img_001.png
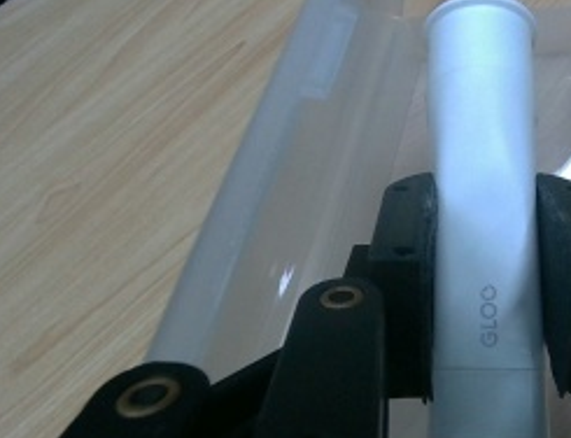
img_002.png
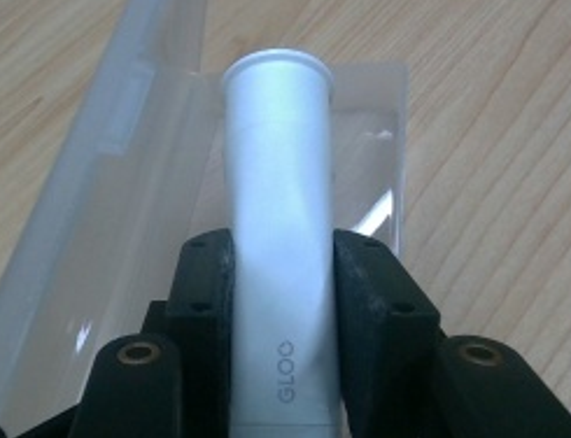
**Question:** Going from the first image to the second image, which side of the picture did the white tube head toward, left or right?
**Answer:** left

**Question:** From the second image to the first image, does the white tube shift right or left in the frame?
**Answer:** right

